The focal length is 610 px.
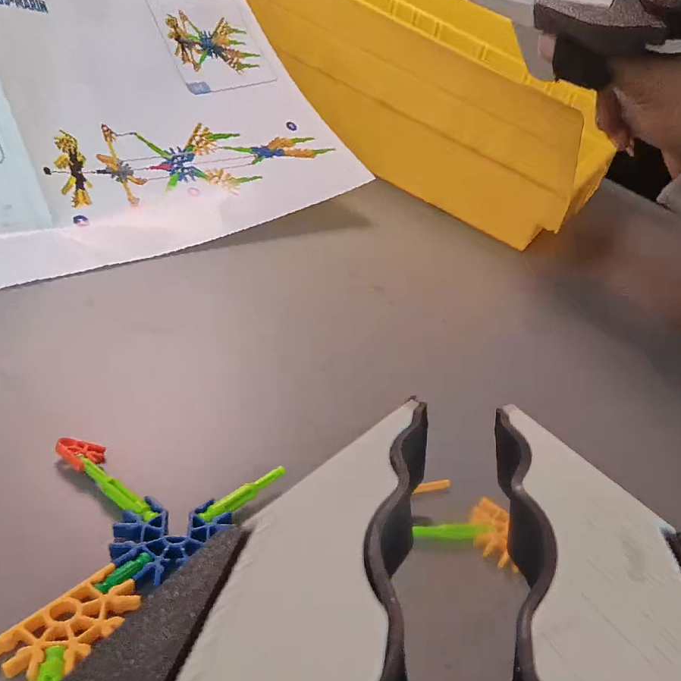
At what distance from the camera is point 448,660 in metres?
0.187

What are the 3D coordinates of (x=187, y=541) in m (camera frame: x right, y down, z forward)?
(-0.048, 0.066, 0.203)

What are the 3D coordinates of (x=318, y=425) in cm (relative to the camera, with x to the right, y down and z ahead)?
(-0.8, 3.8, 27.1)

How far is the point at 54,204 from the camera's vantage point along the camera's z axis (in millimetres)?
350

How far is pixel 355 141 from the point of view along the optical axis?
50.3 centimetres

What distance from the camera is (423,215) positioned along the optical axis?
47.8cm

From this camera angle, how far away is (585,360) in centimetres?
36.6

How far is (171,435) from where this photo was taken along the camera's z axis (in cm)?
25.1

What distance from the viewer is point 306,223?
1.381 feet

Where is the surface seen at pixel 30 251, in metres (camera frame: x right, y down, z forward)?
(-0.133, -0.033, 0.325)

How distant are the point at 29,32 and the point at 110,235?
9.1 cm

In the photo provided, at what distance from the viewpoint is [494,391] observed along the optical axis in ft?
1.048

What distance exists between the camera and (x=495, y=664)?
187 millimetres
